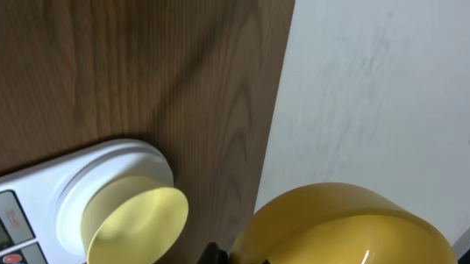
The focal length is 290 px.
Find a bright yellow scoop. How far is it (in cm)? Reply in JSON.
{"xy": [361, 258], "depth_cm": 10.5}
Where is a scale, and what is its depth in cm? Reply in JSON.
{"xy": [92, 207], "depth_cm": 27.9}
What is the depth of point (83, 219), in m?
0.281
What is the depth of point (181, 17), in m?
0.301
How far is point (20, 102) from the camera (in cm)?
23.1
